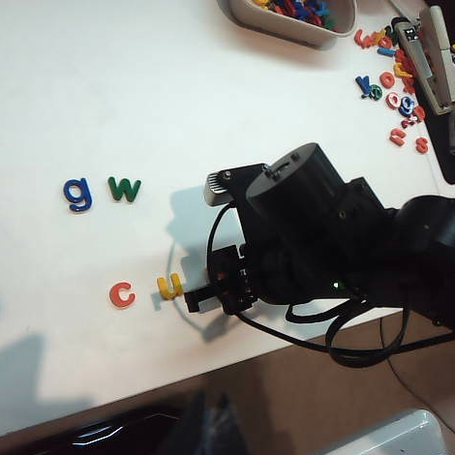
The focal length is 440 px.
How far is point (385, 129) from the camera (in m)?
0.648
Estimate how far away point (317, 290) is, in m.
0.325
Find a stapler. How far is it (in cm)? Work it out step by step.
Pixel: (424, 43)
Endpoints: (419, 24), (448, 112)
Size in pixels = √((448 - 419)² + (112 - 24)²) = 93 px
Actual size ≈ 14.3 cm
Distance = focal length × actual size / size in pixels = 440 × 14.3 / 93 = 67.7 cm
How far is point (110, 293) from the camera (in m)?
0.426
